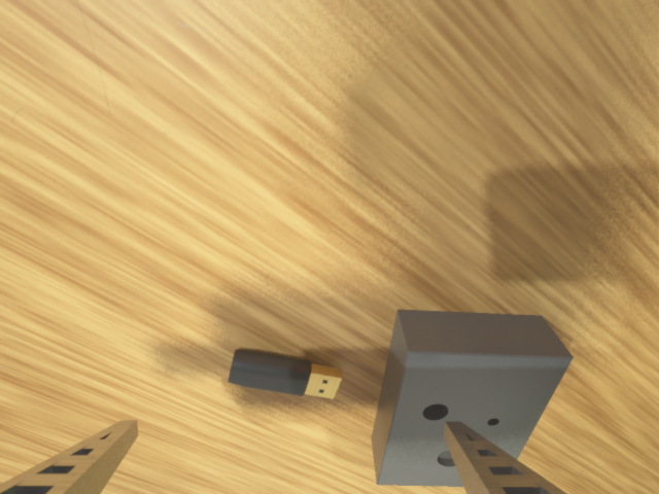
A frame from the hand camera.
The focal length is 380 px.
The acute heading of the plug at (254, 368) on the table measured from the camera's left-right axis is 15°.
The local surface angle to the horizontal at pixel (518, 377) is 0°.
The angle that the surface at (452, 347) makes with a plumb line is 1°.
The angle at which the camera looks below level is 60°.
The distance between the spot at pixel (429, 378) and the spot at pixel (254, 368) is 0.059 m.
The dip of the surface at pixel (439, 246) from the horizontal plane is 0°.
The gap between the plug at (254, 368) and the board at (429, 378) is 0.017 m.
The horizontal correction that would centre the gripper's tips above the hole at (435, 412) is 0.048 m.
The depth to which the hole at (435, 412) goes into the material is 0.005 m.
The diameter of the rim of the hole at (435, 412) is 0.009 m.
